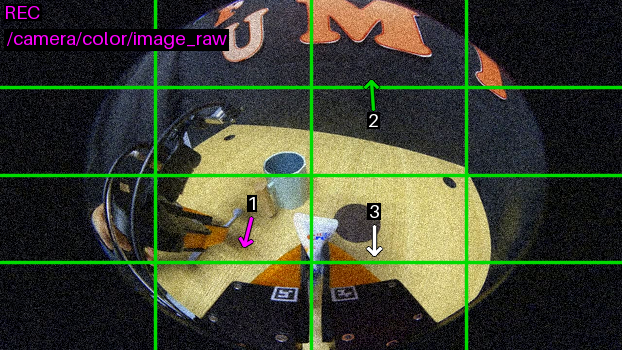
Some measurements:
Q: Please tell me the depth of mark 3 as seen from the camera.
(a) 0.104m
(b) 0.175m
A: b
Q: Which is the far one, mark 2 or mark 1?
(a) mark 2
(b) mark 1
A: a
